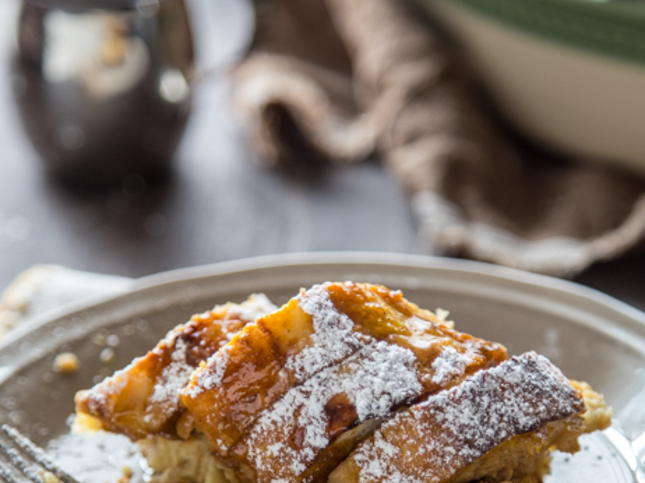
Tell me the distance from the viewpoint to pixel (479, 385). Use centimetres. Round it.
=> roughly 47 centimetres
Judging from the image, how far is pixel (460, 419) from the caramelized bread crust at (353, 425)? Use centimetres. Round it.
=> roughly 3 centimetres
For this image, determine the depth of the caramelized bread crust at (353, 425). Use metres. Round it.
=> roughly 0.47 metres
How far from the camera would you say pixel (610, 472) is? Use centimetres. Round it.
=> roughly 51 centimetres
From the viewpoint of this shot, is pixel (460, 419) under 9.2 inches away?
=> no
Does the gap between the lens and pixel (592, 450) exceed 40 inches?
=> no
